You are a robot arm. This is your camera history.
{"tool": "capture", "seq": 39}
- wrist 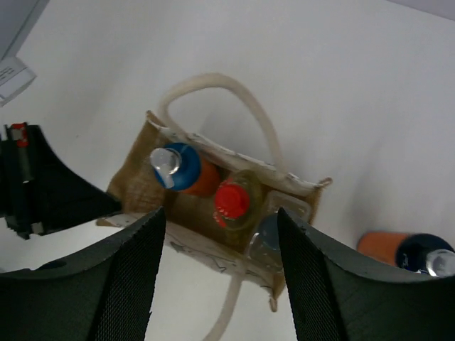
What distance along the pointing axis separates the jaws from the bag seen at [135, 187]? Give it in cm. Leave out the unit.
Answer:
12.5
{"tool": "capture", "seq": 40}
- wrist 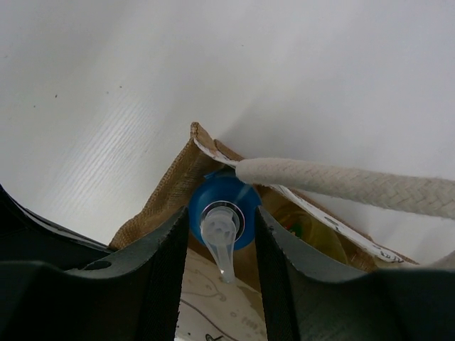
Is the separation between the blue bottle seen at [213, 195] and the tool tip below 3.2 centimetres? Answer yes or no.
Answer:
No
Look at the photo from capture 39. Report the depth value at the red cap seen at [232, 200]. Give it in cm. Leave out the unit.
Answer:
23.3
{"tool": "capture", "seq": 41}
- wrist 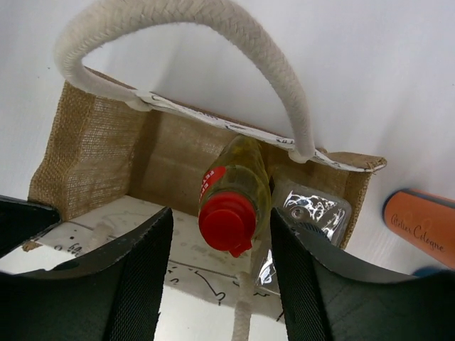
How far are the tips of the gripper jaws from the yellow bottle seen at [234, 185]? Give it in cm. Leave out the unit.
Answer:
1.6
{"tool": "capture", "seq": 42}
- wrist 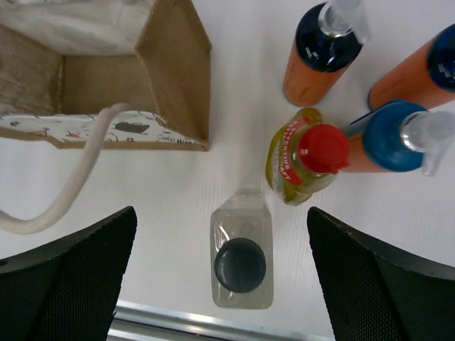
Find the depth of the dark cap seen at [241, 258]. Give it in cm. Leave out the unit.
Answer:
18.6
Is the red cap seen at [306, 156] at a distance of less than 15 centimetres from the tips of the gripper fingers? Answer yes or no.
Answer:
Yes
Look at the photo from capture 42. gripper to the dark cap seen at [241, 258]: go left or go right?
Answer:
right
